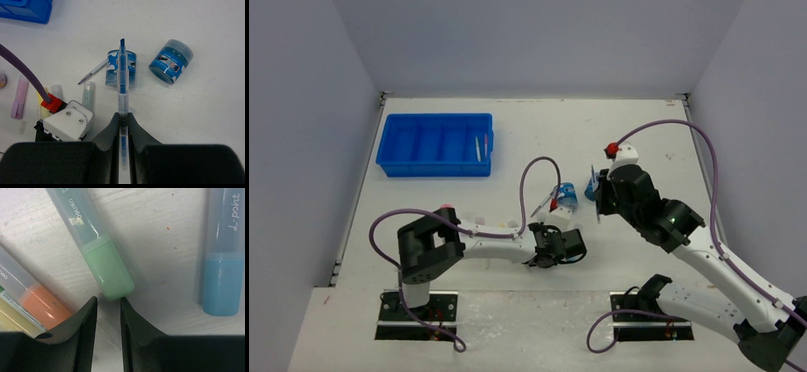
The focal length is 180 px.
Prompt: Looking at this photo, is point column 228, row 261 farther from the camera than point column 98, row 326? (yes/no)
Response: No.

Prompt: how far away is the green marker located at column 100, row 254 from point column 25, row 219
[centimeters]
Response: 6.8

Prompt: From the camera, how far is the green marker located at column 100, row 254? [centimeters]
Response: 12.5

Prompt: Hey, which is nearer the camera, point column 195, row 288 or point column 68, row 202?
Response: point column 68, row 202

Prompt: How far from the camera would you say point column 112, row 248 is? [centimeters]
Response: 12.6

